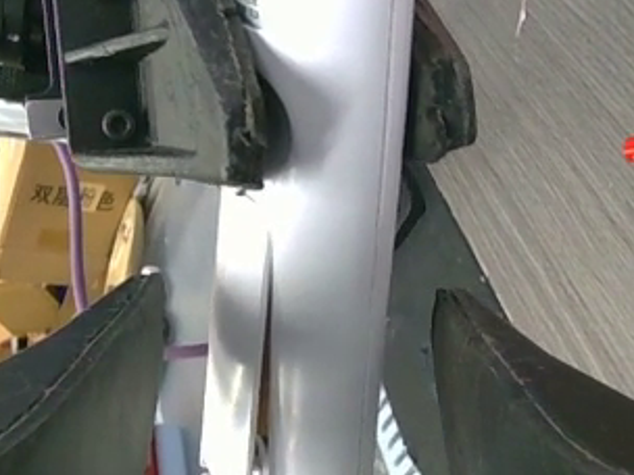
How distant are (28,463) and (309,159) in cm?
5.8

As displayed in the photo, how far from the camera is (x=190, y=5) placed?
4.64 inches

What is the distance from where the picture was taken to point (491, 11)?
0.411 metres

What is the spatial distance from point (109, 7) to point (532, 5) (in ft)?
0.876

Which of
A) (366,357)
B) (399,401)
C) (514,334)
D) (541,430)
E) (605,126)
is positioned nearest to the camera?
(541,430)

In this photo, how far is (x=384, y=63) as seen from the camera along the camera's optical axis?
0.362 feet

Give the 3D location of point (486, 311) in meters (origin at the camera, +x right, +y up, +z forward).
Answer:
(0.025, -0.011, 0.122)

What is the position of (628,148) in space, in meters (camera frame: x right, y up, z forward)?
(0.120, 0.034, 0.314)

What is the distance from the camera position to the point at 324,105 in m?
0.113

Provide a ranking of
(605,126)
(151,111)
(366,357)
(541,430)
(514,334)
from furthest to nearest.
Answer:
(605,126), (151,111), (366,357), (514,334), (541,430)

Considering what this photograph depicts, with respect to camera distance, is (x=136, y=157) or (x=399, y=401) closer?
(x=136, y=157)

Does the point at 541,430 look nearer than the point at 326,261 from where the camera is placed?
Yes

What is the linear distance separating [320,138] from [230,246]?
3.1 centimetres

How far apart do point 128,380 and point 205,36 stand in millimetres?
50

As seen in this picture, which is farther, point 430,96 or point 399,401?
point 399,401

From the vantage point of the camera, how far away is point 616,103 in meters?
0.332

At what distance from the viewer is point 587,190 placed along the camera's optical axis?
0.344 meters

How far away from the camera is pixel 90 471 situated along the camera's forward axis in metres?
0.098

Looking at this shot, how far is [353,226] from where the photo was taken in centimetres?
12.1

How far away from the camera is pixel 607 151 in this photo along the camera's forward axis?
0.335 meters

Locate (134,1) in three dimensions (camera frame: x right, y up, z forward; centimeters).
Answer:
(-3.8, 5.0, 16.8)

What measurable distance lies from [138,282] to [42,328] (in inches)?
135.84
